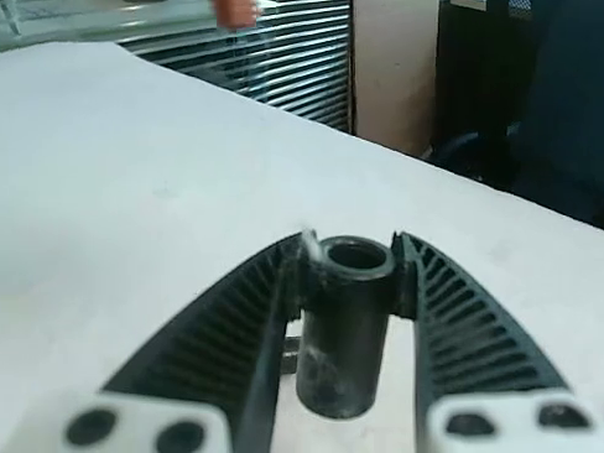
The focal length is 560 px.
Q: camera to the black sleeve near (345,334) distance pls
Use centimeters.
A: ~12.1 cm.
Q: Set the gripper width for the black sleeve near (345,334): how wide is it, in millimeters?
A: ~19 mm.
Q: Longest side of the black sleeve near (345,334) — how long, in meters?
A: ~0.041 m.
